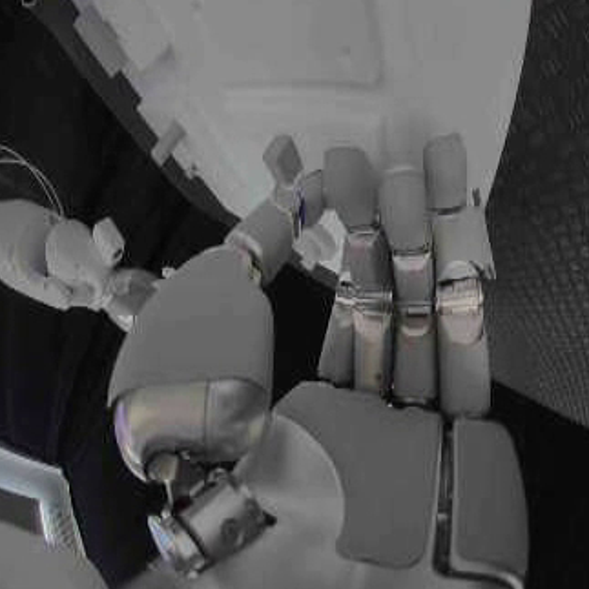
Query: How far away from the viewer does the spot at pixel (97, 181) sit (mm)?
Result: Maybe 795 mm.
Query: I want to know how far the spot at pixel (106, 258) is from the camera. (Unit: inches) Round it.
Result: Close to 12 in.
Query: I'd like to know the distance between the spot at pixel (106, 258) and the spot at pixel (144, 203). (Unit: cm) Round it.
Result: They're about 83 cm apart.
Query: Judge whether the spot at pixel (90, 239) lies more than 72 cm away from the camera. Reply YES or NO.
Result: NO
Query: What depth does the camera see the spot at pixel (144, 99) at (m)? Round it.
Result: The camera is 0.23 m from the spot at pixel (144, 99).
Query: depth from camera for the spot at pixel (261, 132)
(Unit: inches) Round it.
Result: Roughly 5 in from the viewpoint.
